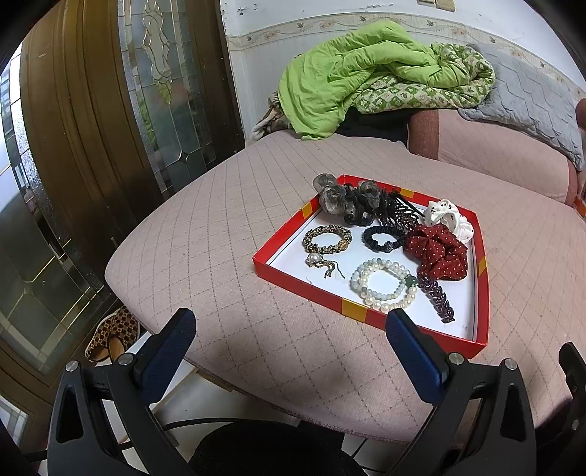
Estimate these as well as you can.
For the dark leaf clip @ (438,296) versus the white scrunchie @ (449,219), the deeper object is the white scrunchie.
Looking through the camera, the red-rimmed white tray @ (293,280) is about 9.3 inches away.
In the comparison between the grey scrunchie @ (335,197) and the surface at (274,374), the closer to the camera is the surface at (274,374).
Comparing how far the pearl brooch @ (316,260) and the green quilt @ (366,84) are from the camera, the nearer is the pearl brooch.
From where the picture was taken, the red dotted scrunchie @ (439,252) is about 9.0 inches away.
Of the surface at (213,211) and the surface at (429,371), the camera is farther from the surface at (213,211).
